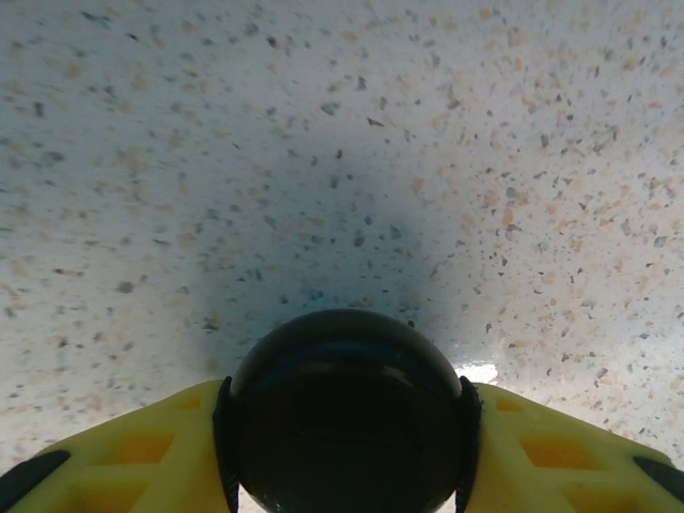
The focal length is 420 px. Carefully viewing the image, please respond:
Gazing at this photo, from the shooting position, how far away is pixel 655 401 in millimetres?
122

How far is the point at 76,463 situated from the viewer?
65mm

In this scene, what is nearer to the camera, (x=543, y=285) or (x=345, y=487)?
(x=345, y=487)

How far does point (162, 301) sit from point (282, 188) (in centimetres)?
4.4

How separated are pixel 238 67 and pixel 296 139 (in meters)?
0.02

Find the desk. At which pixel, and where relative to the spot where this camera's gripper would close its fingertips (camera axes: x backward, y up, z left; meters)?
[321,128], offset (-0.013, 0.067, 0.007)

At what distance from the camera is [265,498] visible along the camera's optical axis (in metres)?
0.08

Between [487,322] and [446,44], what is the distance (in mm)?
74

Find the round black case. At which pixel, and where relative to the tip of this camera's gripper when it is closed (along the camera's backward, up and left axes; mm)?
(347, 412), offset (17, 6, 0)

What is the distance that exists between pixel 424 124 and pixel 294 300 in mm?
57

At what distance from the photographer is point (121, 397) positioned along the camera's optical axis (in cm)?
11.3

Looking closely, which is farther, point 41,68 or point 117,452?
point 41,68

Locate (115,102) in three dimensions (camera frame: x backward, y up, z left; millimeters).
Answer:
(-102, 38, 56)

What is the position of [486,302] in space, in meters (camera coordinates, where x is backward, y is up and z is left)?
(-0.115, -0.013, -0.040)

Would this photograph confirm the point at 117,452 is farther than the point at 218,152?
No

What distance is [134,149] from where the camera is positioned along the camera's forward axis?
0.342 ft

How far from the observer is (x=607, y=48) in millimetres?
107

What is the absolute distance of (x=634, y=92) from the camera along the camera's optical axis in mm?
109

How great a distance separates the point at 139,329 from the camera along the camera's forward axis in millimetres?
111
